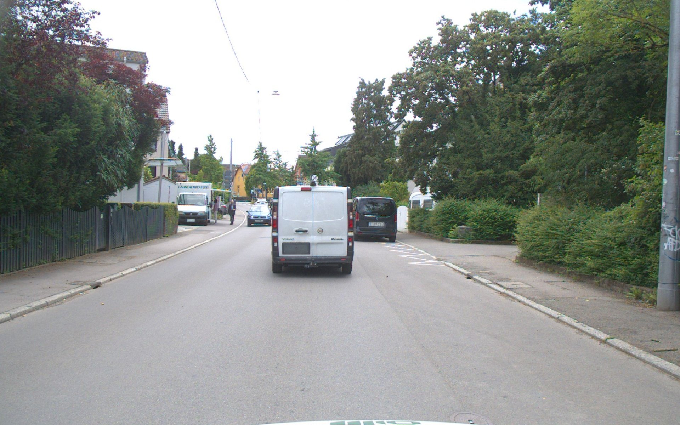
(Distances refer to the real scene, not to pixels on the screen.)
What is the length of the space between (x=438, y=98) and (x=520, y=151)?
5.34 meters

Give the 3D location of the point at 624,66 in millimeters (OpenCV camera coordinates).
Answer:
(7089, -3471, 14548)

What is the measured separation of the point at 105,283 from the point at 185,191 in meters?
27.8

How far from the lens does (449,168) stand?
89.2 feet

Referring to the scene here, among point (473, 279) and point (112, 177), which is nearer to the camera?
point (473, 279)

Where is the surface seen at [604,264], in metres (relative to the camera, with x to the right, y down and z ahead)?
(5.24, 1.07, 11.60)

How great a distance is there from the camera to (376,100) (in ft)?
195

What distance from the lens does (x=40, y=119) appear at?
12.8m

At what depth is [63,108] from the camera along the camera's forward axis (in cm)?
1350

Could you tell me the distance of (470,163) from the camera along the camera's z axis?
1020 inches

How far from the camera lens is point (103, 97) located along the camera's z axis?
14849mm

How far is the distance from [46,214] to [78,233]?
2045 millimetres

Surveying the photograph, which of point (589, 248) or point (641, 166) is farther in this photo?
point (589, 248)

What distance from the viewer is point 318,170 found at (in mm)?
55717

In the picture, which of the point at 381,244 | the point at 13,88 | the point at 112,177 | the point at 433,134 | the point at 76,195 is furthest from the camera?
the point at 433,134

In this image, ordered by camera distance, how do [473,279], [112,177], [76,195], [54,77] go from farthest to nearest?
1. [112,177]
2. [76,195]
3. [473,279]
4. [54,77]

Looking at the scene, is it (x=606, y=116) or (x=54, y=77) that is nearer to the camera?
(x=54, y=77)

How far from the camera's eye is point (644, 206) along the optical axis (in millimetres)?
10084

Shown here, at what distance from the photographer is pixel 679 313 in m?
8.56

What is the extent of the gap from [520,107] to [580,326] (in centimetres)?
1928

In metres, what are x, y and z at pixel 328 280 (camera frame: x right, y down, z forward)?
(-0.36, 1.41, 11.88)

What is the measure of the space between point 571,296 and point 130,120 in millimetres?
12890

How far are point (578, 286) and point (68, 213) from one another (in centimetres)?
1229
